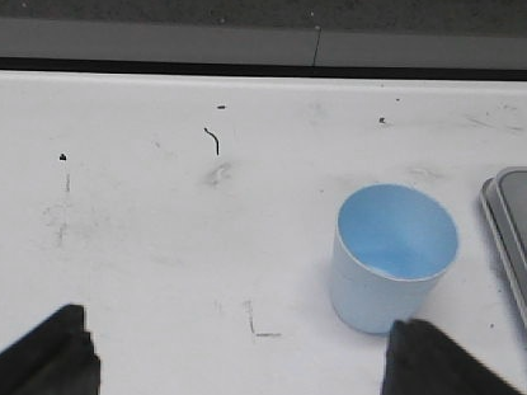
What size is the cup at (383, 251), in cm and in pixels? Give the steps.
Real size ≈ 9.8 cm
Edges: (338, 314), (425, 195)
Size in pixels = √((425 − 338)² + (314 − 195)²) = 147 px
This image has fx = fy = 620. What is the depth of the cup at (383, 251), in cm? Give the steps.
Distance = focal length × real size / size in pixels = 620 × 9.8 / 147 = 41.3 cm
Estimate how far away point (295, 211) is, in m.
0.491
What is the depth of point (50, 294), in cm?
42.8
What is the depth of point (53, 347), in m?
0.096
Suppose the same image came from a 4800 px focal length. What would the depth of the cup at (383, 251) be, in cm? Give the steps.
Distance = focal length × real size / size in pixels = 4800 × 9.8 / 147 = 320.0 cm
